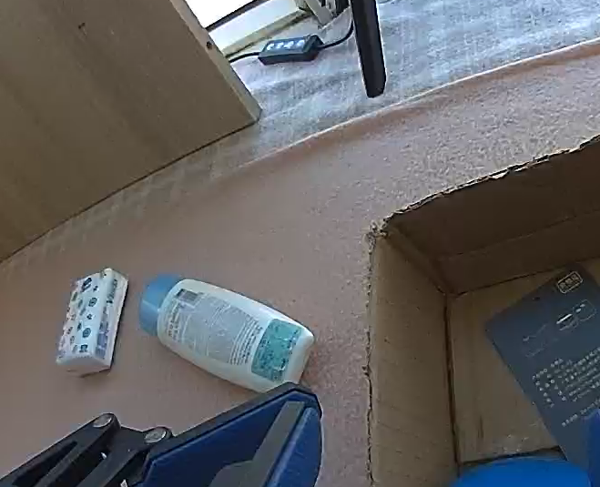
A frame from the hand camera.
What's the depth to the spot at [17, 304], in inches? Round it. 24
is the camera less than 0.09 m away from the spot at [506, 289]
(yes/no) no
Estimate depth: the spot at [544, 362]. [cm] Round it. 20
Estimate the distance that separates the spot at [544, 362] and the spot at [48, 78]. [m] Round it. 0.46
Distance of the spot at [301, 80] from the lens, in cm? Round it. 44
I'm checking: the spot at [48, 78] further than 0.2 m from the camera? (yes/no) yes
